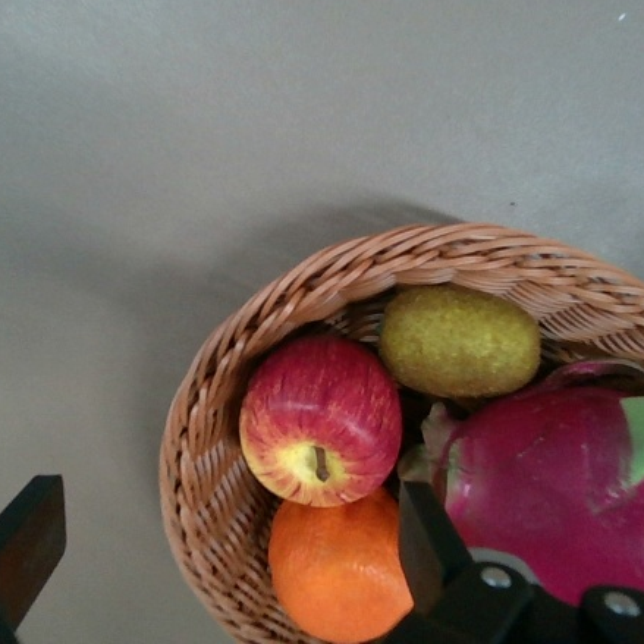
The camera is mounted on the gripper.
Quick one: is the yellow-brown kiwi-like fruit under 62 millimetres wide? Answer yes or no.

Yes

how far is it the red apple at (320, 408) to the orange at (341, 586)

Approx. 85 millimetres

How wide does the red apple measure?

Approx. 67 millimetres

